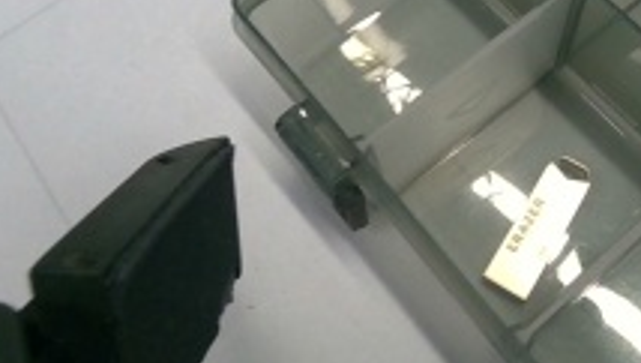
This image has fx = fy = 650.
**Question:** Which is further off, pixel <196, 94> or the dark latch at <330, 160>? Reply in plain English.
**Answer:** That's pixel <196, 94>.

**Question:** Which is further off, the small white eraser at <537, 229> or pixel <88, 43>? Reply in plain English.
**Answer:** That's pixel <88, 43>.

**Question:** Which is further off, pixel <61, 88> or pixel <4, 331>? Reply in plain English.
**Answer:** That's pixel <61, 88>.

